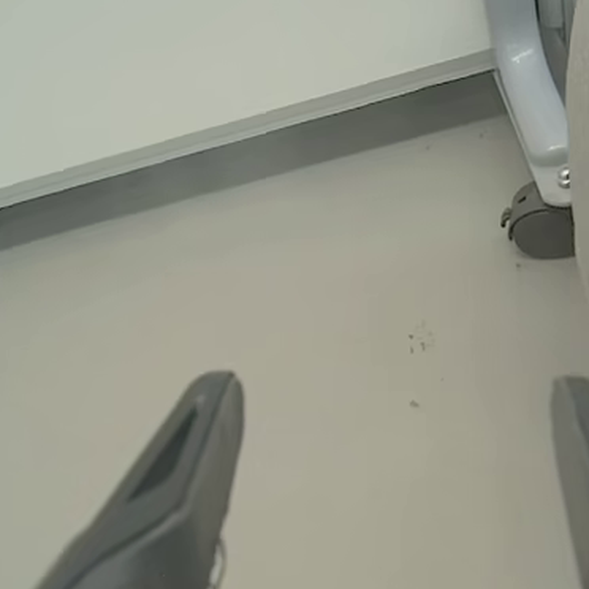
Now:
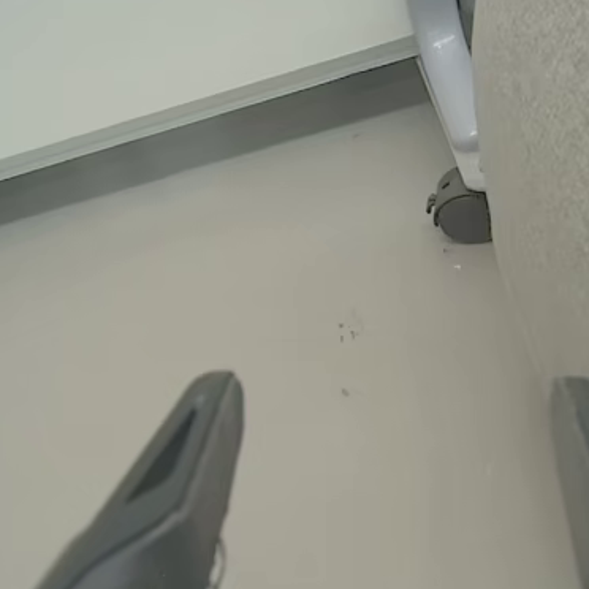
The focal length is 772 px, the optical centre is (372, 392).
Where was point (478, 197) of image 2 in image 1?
[559, 212]
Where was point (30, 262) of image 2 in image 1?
[105, 266]
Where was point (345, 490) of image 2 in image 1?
[415, 504]
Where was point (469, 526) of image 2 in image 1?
[541, 546]
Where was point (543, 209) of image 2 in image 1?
out of view
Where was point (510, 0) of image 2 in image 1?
out of view
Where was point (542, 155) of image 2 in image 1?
out of view
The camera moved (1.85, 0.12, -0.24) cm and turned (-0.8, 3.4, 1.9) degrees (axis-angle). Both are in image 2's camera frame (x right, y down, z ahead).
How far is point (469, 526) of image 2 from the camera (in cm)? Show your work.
Match in image 1: (541, 546)
Lens distortion: small
Without the rotation = (541, 546) rotated by (0.8, -3.4, -1.9) degrees = (498, 528)
Shift in x = 498 − 469 = 29 px
Pixels from centre = 498 − 372 = 126 px
Depth = (focal length × move right − pixels from centre × move ahead) / shift = (772 × 1.85 − 126 × (-0.24)) / 29 = (1428.2 − (-30.24)) / 29 = 1458.44 / 29 = 50.3 cm
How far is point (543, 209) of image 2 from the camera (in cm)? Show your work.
Match in image 1: out of view, so can't triangulate
Estimated depth ≈ 27.6 cm
